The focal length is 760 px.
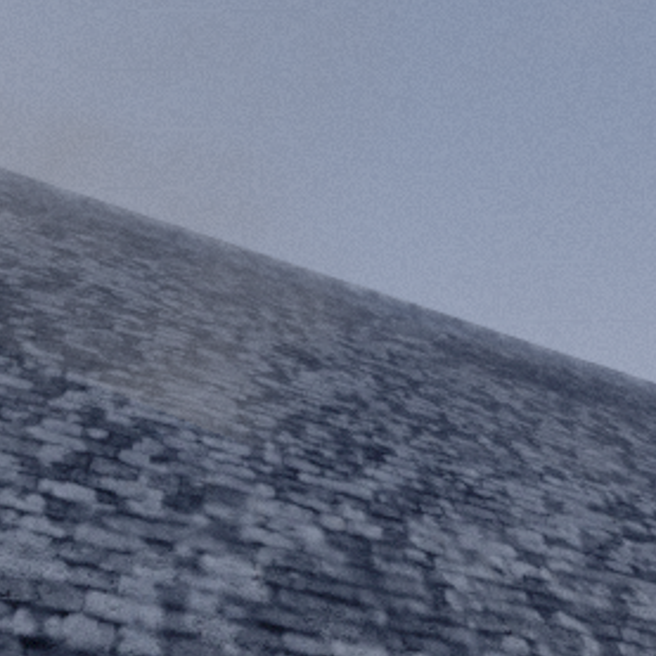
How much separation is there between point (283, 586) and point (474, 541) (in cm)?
206

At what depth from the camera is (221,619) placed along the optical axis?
13.7 feet

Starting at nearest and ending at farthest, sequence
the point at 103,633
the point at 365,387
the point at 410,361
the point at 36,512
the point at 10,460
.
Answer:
the point at 103,633
the point at 36,512
the point at 10,460
the point at 365,387
the point at 410,361

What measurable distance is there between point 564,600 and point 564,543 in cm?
88

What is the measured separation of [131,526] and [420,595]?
6.83ft

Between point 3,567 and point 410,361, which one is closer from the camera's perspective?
point 3,567

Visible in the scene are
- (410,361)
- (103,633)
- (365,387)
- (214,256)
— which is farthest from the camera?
(214,256)

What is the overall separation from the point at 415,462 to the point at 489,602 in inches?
67.8

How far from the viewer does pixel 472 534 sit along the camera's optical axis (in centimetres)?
616

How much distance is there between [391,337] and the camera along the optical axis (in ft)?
32.7

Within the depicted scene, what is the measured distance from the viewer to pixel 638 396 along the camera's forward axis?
457 inches

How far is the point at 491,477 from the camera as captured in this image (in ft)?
23.7

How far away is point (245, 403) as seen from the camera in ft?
21.9

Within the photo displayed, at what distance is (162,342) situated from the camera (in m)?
7.24

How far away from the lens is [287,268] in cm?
1056

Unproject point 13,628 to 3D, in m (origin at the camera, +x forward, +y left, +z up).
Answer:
(3.54, 1.62, -1.53)

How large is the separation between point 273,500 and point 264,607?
114 cm

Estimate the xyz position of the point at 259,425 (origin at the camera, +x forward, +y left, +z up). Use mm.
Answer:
(6416, 595, -854)

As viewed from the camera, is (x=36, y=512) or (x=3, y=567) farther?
(x=36, y=512)

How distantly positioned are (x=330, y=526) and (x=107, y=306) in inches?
136

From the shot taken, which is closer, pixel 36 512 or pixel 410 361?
pixel 36 512

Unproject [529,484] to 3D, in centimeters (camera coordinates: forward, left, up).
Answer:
(741, -195, -156)

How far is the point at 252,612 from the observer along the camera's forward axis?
433 centimetres
